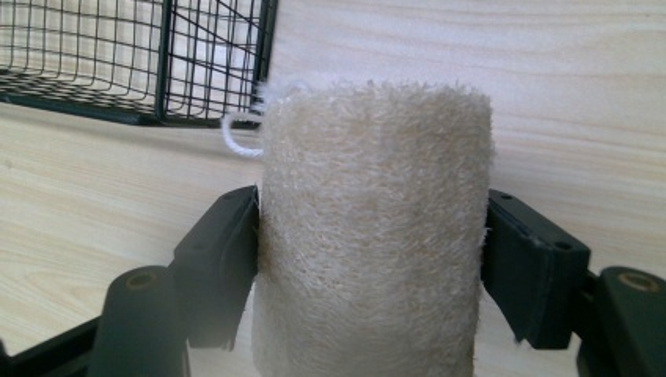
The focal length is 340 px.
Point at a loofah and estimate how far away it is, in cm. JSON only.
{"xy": [377, 148], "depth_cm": 6.7}
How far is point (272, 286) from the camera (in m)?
0.082
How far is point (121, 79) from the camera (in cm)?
20.1
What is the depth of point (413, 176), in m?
0.068
